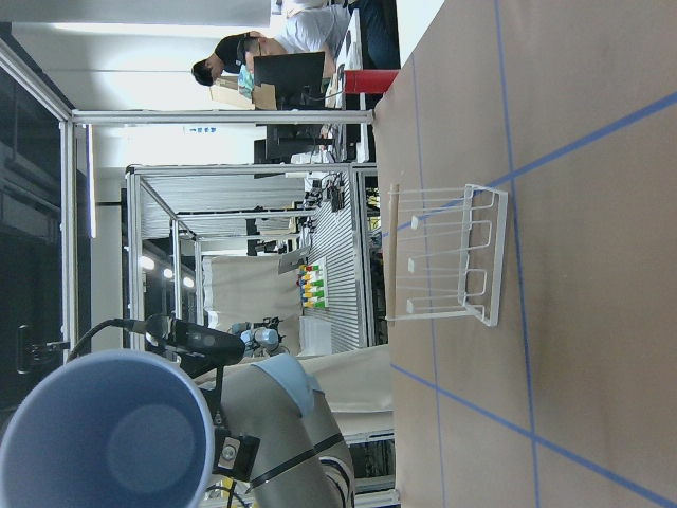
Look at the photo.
Guess how far the point at x=533, y=65 is from the lens. In inches, please.
=> roughly 27.3 in
How far does the point at x=309, y=86 lie from the point of view of this shot (inches)?
=> roughly 92.5 in
I want to know how far the point at x=438, y=185 is from the camera. In inches, please.
=> roughly 42.1 in
What depth would a depth sensor at the camera report for the point at x=450, y=152 (inches)?
=> roughly 39.4 in
What distance is the point at x=464, y=292 from the camera at (inches)?
=> roughly 37.3 in
How far away from the viewer does the point at x=534, y=187 sit (inches)?
=> roughly 27.9 in
